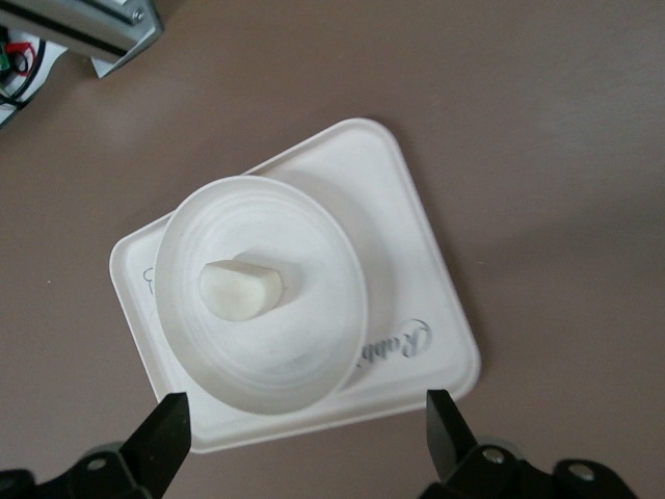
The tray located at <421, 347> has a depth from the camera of 30.0 centimetres.
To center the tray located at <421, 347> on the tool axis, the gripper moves 7.6 centimetres right and 2.8 centimetres down.
